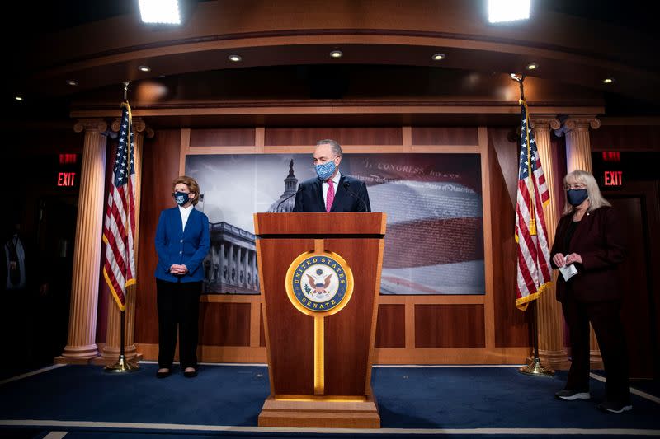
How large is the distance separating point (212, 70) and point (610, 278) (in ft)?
13.4

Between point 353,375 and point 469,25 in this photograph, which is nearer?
point 353,375

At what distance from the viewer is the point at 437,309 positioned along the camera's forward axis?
4.27m

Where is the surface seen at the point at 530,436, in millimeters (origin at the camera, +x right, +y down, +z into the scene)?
(1078, 1169, 2133)

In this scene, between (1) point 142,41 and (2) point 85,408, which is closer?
(2) point 85,408

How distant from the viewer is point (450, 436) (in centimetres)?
214

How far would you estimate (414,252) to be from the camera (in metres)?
4.32

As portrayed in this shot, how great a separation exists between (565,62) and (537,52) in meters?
0.30

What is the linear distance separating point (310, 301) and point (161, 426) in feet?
3.79

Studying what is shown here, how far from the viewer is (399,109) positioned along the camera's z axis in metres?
4.25

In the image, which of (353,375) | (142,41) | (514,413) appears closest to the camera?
(353,375)

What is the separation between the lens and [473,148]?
4.51 meters

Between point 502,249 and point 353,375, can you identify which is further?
point 502,249

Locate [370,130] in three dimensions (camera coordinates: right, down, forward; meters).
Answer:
(0.47, -1.03, 4.57)

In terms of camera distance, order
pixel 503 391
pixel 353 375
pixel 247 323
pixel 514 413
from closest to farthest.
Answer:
pixel 353 375 → pixel 514 413 → pixel 503 391 → pixel 247 323

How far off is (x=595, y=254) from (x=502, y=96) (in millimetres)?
2265

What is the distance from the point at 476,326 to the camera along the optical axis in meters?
4.25

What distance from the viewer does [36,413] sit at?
2.50 metres

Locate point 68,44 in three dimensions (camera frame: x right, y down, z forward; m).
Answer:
(-2.52, -1.69, 3.83)

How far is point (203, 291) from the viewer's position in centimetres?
437

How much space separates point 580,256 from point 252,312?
3110 millimetres

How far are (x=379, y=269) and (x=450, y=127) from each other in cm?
308

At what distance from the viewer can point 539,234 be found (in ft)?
12.6
